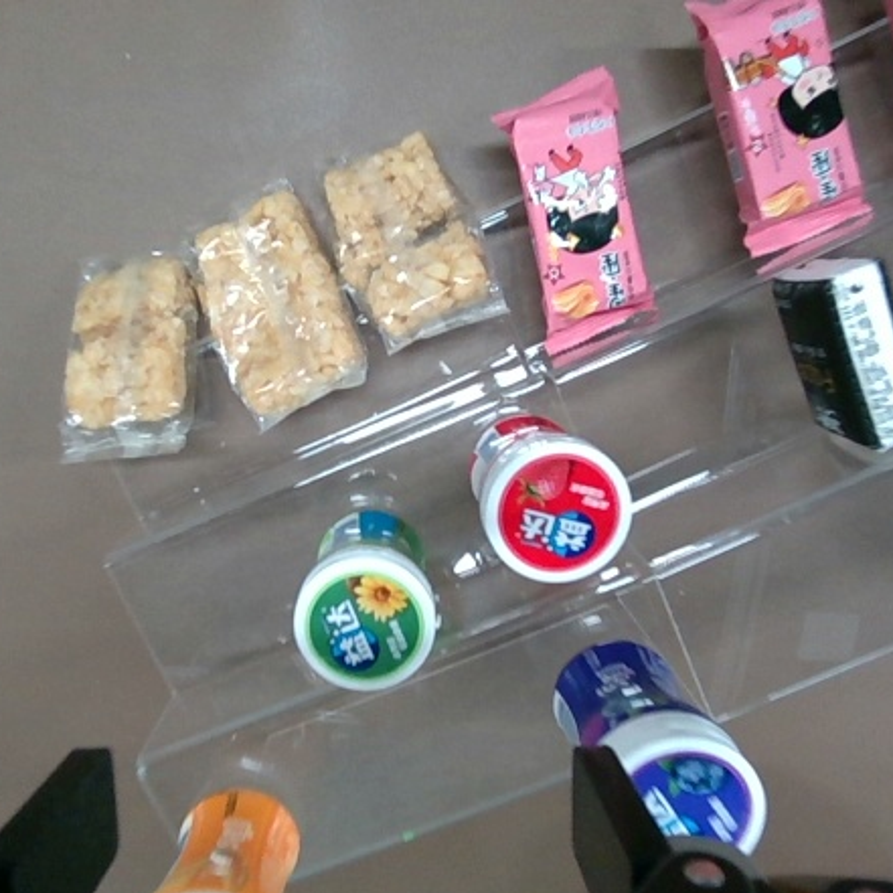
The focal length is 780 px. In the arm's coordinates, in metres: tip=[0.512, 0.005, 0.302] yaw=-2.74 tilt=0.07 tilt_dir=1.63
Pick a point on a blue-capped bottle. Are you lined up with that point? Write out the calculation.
Blue-capped bottle: pixel (667, 752)
Where the gripper would land: (384, 552)
Offset right in the image ≈ 0.090 m
Offset up in the image ≈ -0.047 m
Image right, in the arm's axes = (cos(yaw), sin(yaw)) = (cos(-2.74), sin(-2.74)) = (-0.920, -0.391)
Image up, in the arm's axes = (-sin(yaw), cos(yaw)) = (0.391, -0.920)
Move = offset right * image right + offset up * image up = 0.090 * (-0.920, -0.391) + (-0.047) * (0.391, -0.920) = (-0.101, 0.008) m
Goal = tip + move = (0.512, 0.005) + (-0.101, 0.008) = (0.411, 0.013) m
Distance to move = sqrt((-0.101)^2 + 0.008^2) = 0.101 m
Lined up (within 0.02 m)? 0.101 >= 0.02, so no
